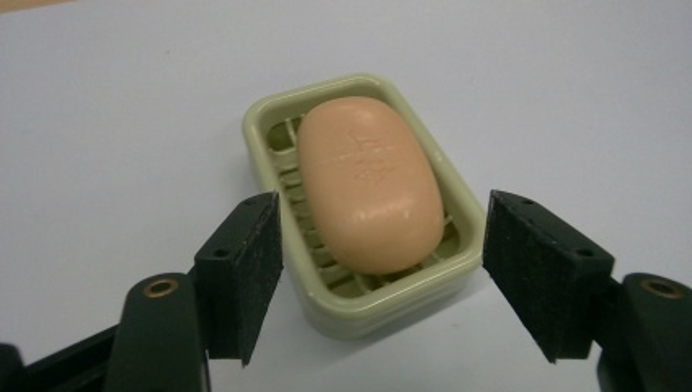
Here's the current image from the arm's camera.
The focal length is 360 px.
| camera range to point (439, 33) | 27.0 centimeters |
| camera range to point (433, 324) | 16.0 centimeters |
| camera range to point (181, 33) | 26.1 centimeters |
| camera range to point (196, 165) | 20.1 centimeters |
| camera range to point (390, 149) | 15.4 centimeters |
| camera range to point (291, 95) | 18.7 centimeters |
